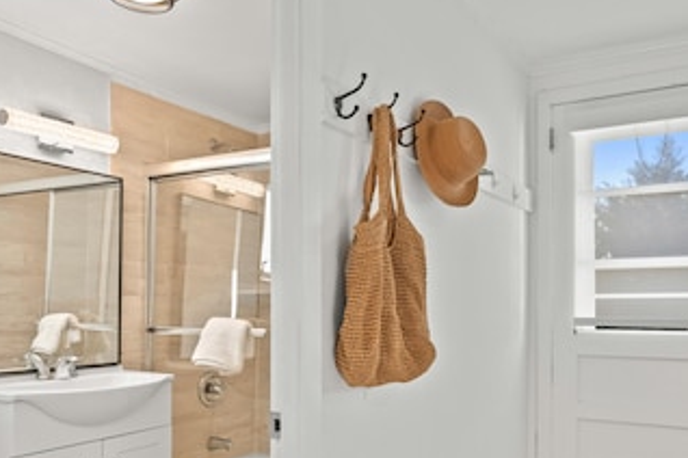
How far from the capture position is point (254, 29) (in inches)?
101

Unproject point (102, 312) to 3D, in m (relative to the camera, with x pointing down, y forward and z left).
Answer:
(0.36, 2.88, 0.99)

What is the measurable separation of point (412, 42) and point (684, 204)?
1.28 meters

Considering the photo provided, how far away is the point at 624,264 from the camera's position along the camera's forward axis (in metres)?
2.47

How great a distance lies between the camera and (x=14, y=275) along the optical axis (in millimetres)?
2617

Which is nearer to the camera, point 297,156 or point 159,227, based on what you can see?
point 297,156

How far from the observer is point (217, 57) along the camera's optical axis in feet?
9.41

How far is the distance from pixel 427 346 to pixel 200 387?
180cm

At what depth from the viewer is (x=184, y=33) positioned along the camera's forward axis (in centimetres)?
265

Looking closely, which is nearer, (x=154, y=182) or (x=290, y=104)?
(x=290, y=104)

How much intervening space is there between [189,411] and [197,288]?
0.57 m

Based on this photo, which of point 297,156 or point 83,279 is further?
point 83,279

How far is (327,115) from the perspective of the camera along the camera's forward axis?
1.50m

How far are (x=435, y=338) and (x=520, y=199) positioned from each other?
0.88 meters

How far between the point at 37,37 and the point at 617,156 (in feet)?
7.40

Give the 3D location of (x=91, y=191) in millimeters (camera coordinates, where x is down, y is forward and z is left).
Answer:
(-138, 2904, 1011)

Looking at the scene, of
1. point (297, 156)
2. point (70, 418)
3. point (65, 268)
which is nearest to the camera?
point (297, 156)

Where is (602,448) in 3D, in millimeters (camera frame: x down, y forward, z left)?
(887, 2442, -1049)

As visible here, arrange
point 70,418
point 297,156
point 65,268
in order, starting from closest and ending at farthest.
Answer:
point 297,156, point 70,418, point 65,268

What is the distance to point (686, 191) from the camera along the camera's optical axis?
2361 mm

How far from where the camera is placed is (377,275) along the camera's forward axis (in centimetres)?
148

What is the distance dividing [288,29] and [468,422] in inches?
52.7

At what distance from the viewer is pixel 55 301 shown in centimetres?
273
